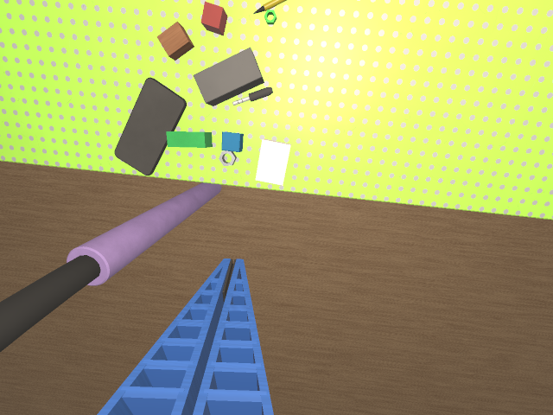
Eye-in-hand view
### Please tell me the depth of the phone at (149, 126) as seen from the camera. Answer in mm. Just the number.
422

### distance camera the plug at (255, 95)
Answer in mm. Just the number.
394

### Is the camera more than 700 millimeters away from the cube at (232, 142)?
no

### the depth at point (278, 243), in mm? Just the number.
1366

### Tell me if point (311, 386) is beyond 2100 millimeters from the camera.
no

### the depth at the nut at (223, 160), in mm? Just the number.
429

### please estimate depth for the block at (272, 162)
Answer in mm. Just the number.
373

